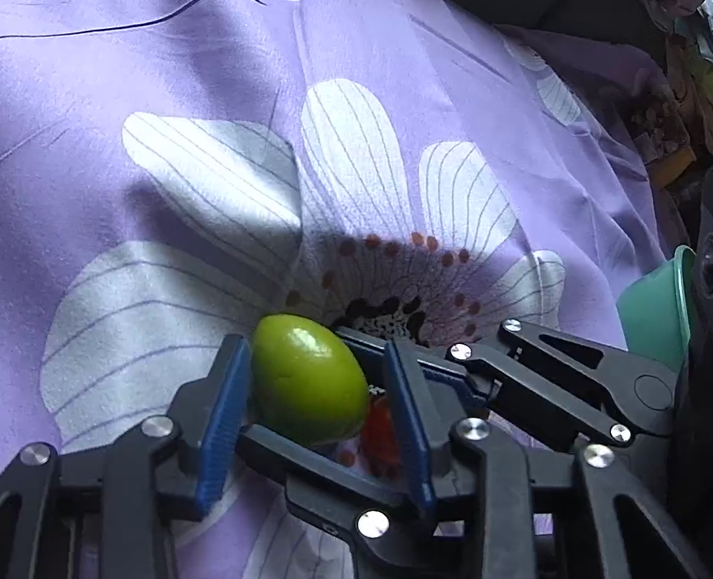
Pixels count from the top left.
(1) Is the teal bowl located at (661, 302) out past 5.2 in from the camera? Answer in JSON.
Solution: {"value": true}
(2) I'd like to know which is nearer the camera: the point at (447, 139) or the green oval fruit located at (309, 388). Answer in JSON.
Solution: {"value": "green oval fruit located at (309, 388)"}
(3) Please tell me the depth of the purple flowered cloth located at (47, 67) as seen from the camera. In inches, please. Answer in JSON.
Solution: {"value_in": 4.2}
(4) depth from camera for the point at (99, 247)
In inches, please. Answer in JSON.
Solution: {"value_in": 3.6}
